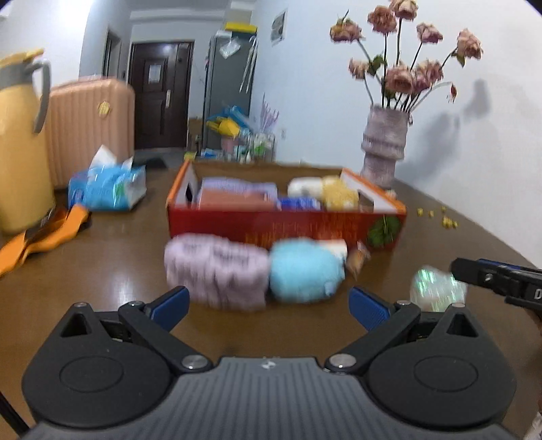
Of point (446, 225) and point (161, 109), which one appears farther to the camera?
point (161, 109)

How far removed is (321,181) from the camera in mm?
471

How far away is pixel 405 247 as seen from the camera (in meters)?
0.382

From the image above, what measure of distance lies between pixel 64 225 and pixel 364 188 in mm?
529

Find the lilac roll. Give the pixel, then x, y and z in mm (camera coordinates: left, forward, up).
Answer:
[216, 270], at (44, 204, -37)

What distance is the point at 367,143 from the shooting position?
669 mm

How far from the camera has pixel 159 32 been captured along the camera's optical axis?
125.22 inches

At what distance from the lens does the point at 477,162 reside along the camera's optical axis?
0.536m

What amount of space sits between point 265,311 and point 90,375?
201mm

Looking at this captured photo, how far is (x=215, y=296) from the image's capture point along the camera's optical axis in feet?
0.723

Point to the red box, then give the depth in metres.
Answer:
(284, 226), 0.301 metres

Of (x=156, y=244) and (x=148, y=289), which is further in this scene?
(x=156, y=244)

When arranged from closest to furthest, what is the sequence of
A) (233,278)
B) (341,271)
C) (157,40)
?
1. (233,278)
2. (341,271)
3. (157,40)

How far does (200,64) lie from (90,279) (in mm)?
4731

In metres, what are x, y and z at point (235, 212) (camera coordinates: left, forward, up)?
(0.039, 0.278, 0.016)

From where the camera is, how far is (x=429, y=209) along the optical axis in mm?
587

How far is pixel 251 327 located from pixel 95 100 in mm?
506

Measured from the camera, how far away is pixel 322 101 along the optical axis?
1.366 meters

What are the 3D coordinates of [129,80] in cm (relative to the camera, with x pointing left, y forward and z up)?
(251.6, 345.3, 260.9)
